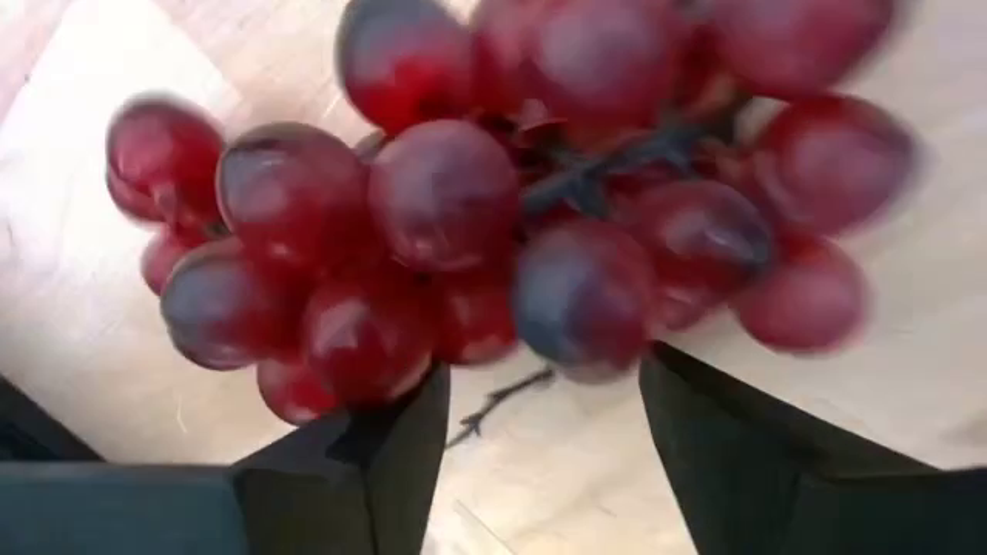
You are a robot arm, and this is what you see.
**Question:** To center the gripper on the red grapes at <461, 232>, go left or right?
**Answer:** Left, no doubt.

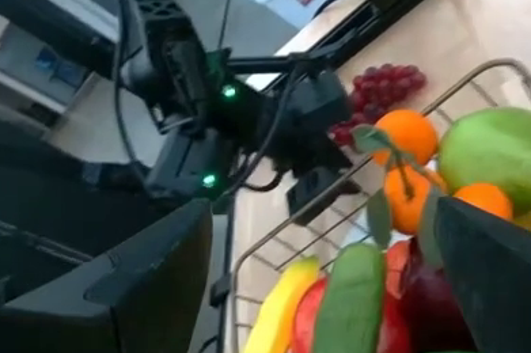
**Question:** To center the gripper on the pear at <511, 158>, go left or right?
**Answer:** Right, no doubt.

